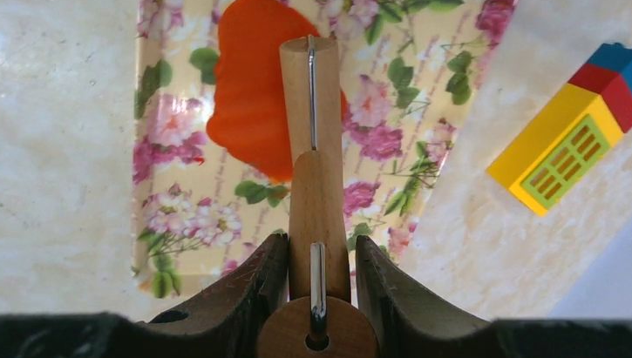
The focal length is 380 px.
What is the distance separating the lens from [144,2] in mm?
193

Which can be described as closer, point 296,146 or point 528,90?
point 296,146

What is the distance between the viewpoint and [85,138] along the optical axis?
0.222m

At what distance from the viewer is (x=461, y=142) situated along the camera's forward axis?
0.996 feet

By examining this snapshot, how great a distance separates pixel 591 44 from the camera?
0.947 feet

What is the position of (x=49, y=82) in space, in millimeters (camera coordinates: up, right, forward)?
(51, -140, 203)

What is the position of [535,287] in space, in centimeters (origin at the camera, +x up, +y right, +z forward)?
(-13.6, 27.6, 45.5)

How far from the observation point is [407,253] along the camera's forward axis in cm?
35.4

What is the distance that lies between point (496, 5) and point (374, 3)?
8.7 centimetres

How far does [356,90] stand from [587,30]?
0.193m

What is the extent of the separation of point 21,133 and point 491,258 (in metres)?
0.412

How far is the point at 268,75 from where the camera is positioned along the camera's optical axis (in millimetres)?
226

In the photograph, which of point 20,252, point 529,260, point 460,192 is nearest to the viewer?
point 20,252

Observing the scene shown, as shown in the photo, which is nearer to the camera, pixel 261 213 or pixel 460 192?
pixel 261 213

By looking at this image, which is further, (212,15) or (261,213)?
(261,213)

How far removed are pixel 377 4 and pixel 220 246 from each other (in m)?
0.197

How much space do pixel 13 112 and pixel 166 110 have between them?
76mm

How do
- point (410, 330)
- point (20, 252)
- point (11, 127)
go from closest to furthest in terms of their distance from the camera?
point (410, 330)
point (11, 127)
point (20, 252)

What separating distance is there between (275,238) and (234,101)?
118mm

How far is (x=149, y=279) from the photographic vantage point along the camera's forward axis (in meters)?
0.274

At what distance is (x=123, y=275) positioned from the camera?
0.277m

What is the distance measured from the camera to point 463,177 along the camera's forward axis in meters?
0.324

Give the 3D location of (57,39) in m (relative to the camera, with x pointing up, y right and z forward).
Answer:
(0.070, -0.129, 0.195)
